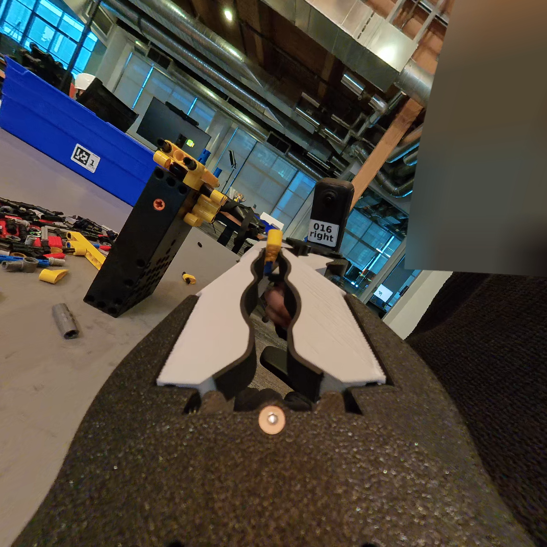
distance camera the grey sleeve at pixel (65, 321)
Answer in a sentence.
=> It's roughly 12.7 cm from the lens.
distance camera the spot at (19, 89)
Answer in a sentence.
=> It's roughly 35.9 cm from the lens.
distance camera the spot at (474, 415)
Answer in a sentence.
=> It's roughly 15.5 cm from the lens.
